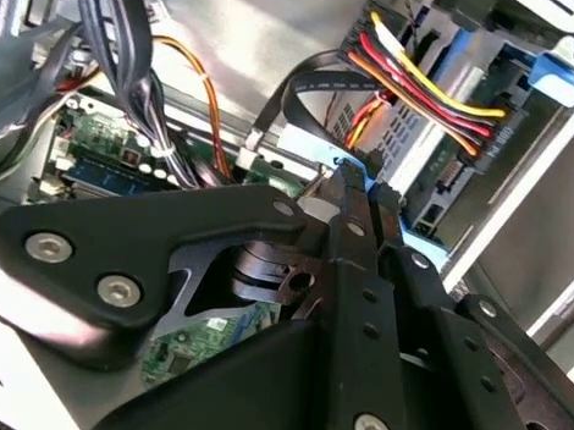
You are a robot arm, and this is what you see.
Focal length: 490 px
Q: what depth is the black connector at (485, 144) at
Report lengths in centimeters. Leave out the unit.
A: 15.7
Q: what depth is the point at (34, 246) at
Report lengths in centimeters. Leave out the unit.
A: 7.3
Q: what depth is the point at (123, 338) at
Report lengths in centimeters. Leave out the unit.
A: 6.9
